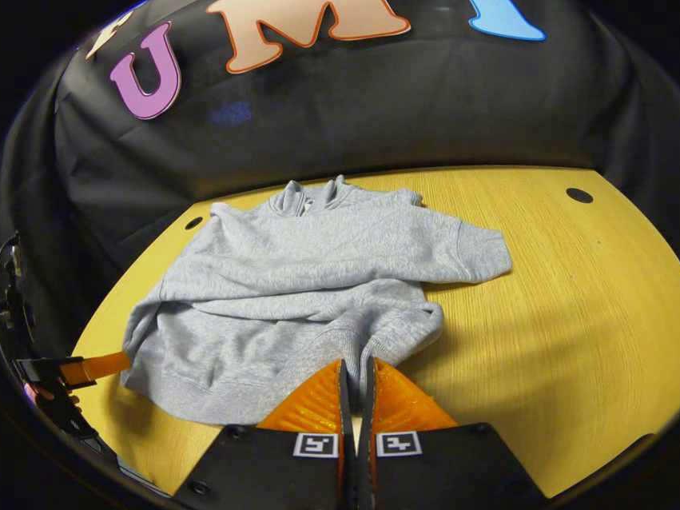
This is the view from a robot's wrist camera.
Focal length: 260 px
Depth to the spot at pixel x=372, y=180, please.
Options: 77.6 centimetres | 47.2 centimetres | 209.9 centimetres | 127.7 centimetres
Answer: 47.2 centimetres
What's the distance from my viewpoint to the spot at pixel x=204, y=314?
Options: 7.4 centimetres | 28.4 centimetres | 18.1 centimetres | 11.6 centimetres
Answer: 28.4 centimetres
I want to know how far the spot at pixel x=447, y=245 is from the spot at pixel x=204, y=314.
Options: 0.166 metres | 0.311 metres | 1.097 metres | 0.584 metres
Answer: 0.311 metres
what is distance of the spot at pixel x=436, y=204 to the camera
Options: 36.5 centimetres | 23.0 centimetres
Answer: 36.5 centimetres
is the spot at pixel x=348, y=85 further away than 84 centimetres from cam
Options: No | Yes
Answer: No
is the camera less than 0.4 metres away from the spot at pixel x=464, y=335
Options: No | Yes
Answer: Yes
